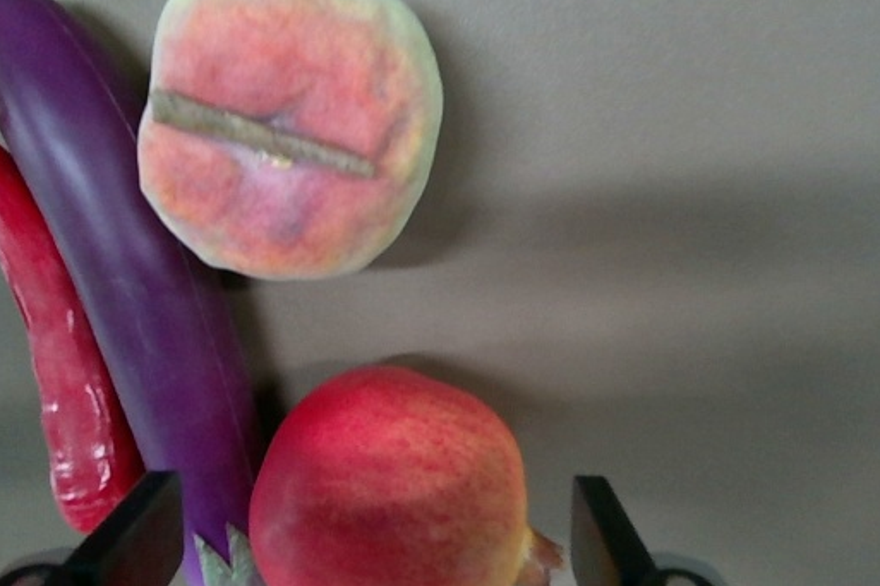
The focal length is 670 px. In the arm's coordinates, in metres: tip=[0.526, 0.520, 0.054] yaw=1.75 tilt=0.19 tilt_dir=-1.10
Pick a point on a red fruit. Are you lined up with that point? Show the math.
Red fruit: at (388, 511)
Spot straight below the gripper: (382, 490)
Offset right in the image ~ 0.004 m
Offset up in the image ~ -0.001 m
Image right, in the arm's axes = (cos(yaw), sin(yaw)) = (cos(1.75), sin(1.75)) = (-0.178, 0.984)
Image up, in the arm's axes = (-sin(yaw), cos(yaw)) = (-0.984, -0.178)
Move = offset right * image right + offset up * image up = 0.004 * (-0.178, 0.984) + (-0.001) * (-0.984, -0.178) = (0.000, 0.004) m
Target = tip + move = (0.526, 0.520) + (0.000, 0.004) = (0.526, 0.524) m
Distance to move = sqrt(0.000**2 + 0.004**2) = 0.004 m
Lined up (within 0.02 m)? 0.004 < 0.02, so yes
